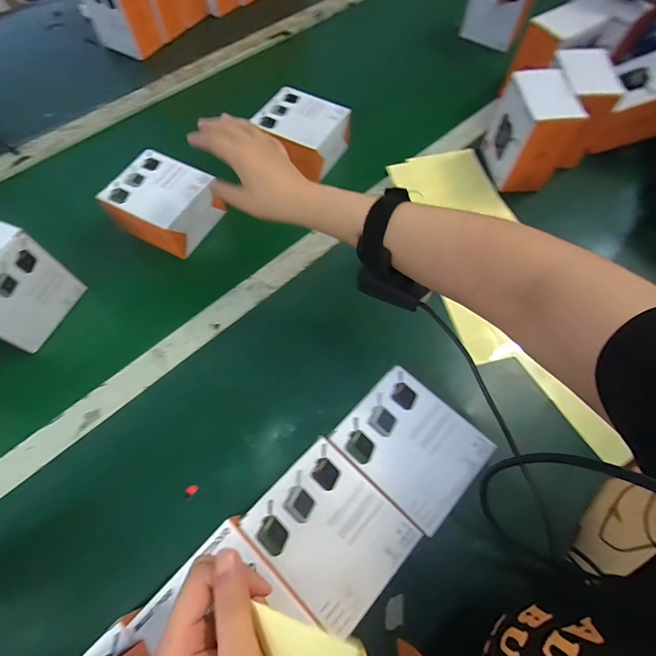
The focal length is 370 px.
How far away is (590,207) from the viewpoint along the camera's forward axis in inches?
21.91

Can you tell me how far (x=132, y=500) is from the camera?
0.368 meters

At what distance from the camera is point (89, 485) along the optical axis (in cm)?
37.2

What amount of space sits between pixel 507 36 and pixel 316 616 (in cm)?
87.9

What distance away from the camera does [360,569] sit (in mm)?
285

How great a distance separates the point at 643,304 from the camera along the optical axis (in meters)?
0.223

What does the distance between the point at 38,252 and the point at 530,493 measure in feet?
1.785

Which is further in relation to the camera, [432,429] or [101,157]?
[101,157]

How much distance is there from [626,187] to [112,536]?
760 millimetres

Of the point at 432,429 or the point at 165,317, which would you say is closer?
the point at 432,429

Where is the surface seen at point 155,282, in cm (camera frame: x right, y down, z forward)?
(-26.3, -6.9, 56.8)

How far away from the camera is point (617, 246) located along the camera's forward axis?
0.558 metres

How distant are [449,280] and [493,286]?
0.035 meters

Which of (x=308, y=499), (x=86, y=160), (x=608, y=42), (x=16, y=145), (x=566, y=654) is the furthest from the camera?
(x=86, y=160)

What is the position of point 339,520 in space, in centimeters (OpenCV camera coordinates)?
(0.9, 15.5, 29.9)

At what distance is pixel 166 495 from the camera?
0.373 metres

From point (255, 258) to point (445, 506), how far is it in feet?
1.488

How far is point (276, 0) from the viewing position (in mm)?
807

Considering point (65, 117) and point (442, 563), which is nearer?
point (442, 563)

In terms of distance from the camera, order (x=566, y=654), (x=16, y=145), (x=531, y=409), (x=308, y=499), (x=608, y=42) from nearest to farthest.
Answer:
(x=566, y=654)
(x=308, y=499)
(x=531, y=409)
(x=608, y=42)
(x=16, y=145)

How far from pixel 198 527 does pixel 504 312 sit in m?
0.329

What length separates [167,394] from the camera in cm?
41.1

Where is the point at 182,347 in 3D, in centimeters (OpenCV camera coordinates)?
(-17.0, 2.3, 43.4)
